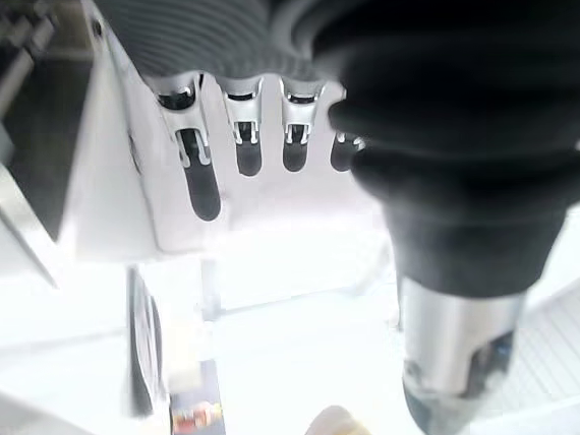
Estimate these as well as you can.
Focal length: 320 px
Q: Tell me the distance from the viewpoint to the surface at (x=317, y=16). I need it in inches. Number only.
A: 2.2
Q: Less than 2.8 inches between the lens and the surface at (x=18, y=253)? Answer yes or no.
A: no
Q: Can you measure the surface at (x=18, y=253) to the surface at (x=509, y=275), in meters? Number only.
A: 0.207
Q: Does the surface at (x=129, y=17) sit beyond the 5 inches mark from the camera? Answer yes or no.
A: no
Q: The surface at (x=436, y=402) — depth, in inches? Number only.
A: 3.2
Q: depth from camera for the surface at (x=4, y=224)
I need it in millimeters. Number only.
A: 154
